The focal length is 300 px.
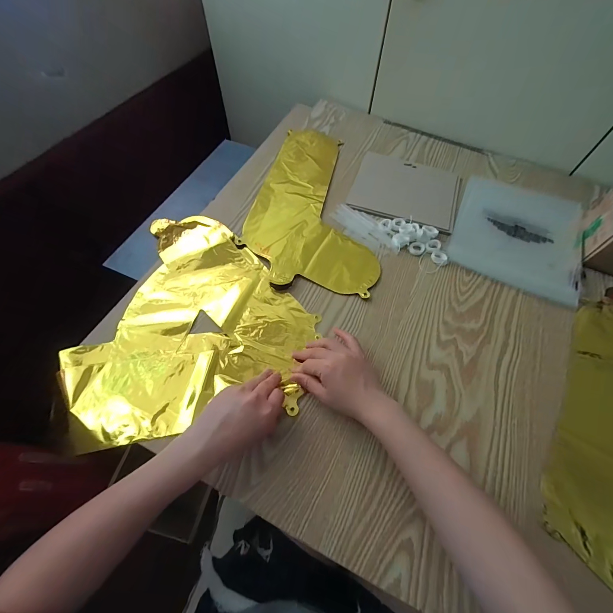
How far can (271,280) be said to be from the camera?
0.472m

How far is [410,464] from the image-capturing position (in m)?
0.305

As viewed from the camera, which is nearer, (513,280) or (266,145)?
(513,280)

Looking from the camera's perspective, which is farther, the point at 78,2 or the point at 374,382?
the point at 78,2

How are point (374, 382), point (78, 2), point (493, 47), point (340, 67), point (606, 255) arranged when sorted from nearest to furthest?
point (374, 382)
point (606, 255)
point (493, 47)
point (78, 2)
point (340, 67)

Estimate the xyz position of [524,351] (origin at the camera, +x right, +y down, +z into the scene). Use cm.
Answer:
(32.1, 6.7, 43.8)

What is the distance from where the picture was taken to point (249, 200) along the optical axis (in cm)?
56.8

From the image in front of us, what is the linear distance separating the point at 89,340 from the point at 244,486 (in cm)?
29.5

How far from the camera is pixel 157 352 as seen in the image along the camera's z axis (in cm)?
41.8

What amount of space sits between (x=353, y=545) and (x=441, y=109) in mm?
848

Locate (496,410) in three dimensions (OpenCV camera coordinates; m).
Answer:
(0.254, 0.138, 0.395)

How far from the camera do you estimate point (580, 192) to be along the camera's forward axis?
0.610 meters

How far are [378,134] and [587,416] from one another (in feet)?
2.190

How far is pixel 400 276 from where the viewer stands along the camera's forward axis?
19.47 inches

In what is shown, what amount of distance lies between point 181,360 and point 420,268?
0.404 meters

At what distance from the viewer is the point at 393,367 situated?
1.373 ft

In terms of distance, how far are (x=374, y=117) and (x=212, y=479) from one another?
0.804 m

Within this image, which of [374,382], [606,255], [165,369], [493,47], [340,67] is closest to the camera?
[374,382]

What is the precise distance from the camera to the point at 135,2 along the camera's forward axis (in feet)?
2.631

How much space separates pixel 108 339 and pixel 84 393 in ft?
0.253

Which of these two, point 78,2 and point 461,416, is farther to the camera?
point 78,2

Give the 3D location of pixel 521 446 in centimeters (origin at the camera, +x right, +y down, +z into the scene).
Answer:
(27.1, 17.6, 37.4)

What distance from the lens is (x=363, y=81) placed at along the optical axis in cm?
91.2
